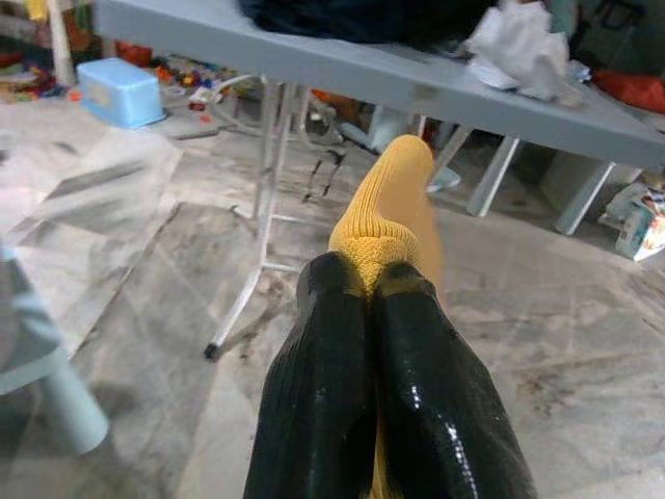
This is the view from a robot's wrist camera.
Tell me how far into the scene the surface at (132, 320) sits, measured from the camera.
1.006 meters
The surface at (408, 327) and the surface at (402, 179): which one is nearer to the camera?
The surface at (408, 327)
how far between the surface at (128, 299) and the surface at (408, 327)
1.122 meters
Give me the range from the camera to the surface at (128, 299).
1.050 meters
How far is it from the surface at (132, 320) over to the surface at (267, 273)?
0.375 meters
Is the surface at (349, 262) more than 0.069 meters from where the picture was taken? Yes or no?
Yes
